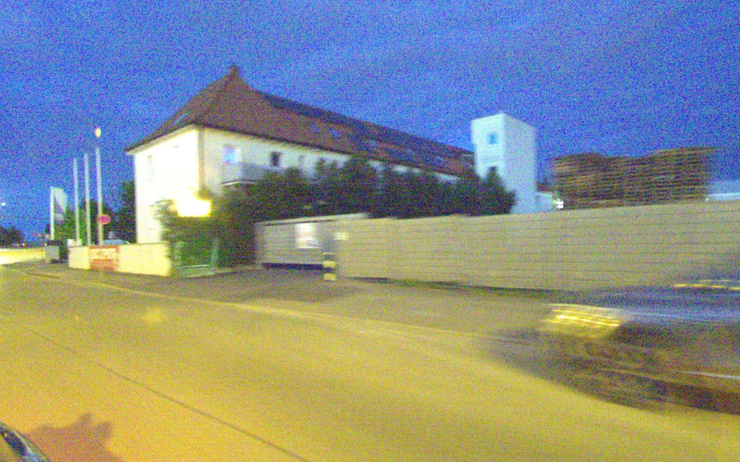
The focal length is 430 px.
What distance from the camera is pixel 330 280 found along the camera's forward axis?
1322 cm

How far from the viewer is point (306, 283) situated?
42.4 feet

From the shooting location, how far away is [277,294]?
1139 cm

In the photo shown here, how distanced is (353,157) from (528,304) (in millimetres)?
22089

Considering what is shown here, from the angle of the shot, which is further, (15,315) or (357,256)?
(357,256)

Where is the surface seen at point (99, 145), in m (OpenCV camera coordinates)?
(-16.43, -5.07, 26.63)

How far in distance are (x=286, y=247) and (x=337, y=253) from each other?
593 cm

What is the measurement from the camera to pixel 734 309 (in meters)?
3.37

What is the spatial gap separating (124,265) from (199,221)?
22.7 ft

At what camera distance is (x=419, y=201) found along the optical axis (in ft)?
110

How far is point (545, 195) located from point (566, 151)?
44.9m

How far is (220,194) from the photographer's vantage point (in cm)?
2101

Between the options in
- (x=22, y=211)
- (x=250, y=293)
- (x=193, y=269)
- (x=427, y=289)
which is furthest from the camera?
(x=22, y=211)

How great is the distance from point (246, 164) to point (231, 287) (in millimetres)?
10937

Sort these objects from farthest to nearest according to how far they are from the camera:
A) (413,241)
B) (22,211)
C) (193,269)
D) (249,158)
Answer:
(22,211) → (249,158) → (193,269) → (413,241)

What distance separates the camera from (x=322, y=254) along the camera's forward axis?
1903 cm

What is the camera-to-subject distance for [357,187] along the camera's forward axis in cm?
2749

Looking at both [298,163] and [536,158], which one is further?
[536,158]

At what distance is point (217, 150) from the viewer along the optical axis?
77.7ft

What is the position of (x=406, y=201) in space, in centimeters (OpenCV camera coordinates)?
(278, -218, 3311)

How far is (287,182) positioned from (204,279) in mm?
8669

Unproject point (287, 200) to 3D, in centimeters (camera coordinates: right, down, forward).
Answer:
(-447, -161, 2360)

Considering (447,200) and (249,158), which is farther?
(447,200)
